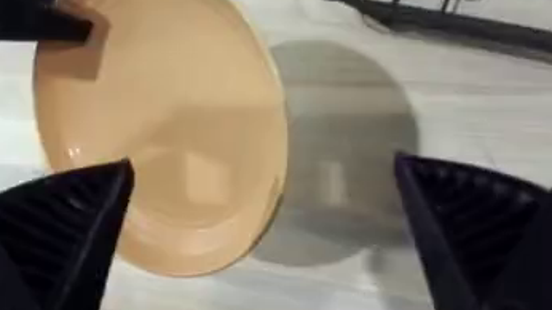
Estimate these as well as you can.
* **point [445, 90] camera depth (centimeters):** 41.7
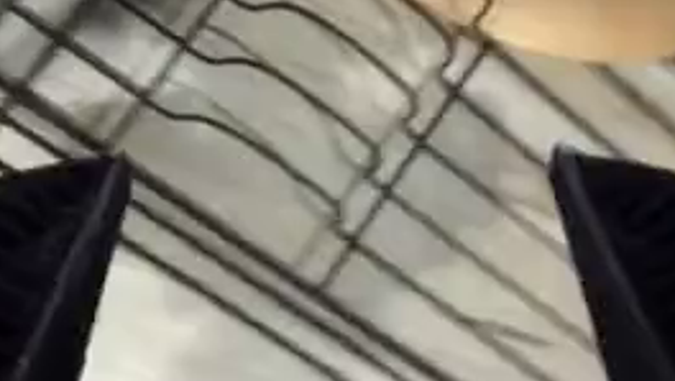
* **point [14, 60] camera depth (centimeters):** 37.5
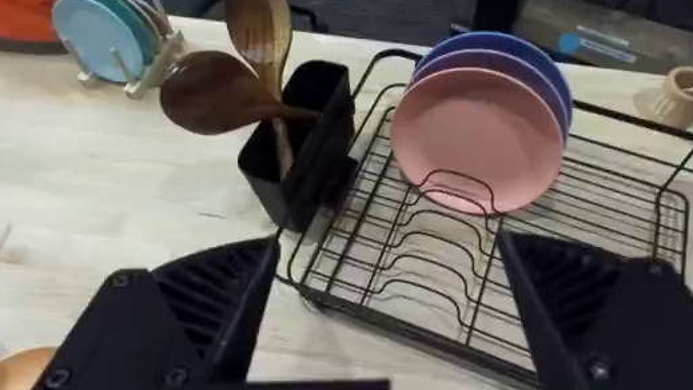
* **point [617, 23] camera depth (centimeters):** 182.0
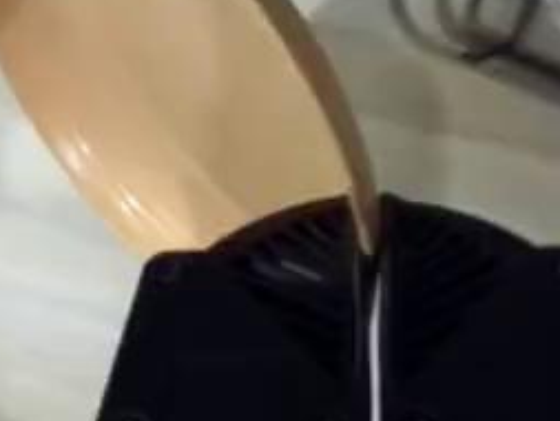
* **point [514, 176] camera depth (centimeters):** 41.6
